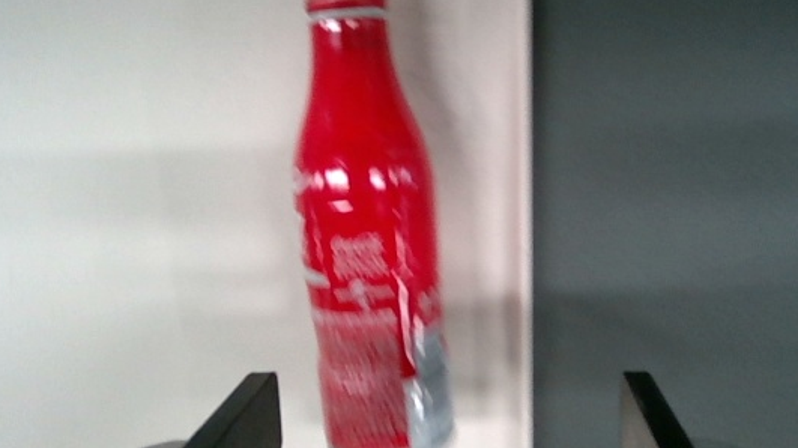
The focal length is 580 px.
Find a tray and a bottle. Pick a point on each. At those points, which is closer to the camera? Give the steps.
Tray: pixel (145, 199), depth ≈ 24.9 cm
Bottle: pixel (361, 259), depth ≈ 19.5 cm
Depths: 19.5 < 24.9
Answer: bottle
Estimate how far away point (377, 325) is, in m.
0.199
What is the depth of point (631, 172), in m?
0.247
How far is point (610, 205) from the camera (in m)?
0.250
